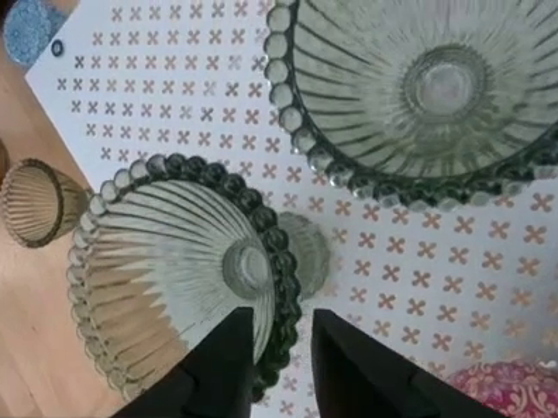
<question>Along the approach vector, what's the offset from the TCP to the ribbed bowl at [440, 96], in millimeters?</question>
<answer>Approximately 45mm.</answer>
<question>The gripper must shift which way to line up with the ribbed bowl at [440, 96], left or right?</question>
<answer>Hmm, right.</answer>
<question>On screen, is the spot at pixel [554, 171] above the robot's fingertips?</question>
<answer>Yes.</answer>
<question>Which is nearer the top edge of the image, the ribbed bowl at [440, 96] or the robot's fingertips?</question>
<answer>The ribbed bowl at [440, 96] is closer to the top edge than the robot's fingertips.</answer>
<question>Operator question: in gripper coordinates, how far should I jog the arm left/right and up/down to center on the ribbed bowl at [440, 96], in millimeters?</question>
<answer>Go 47mm to the right and 52mm up.</answer>
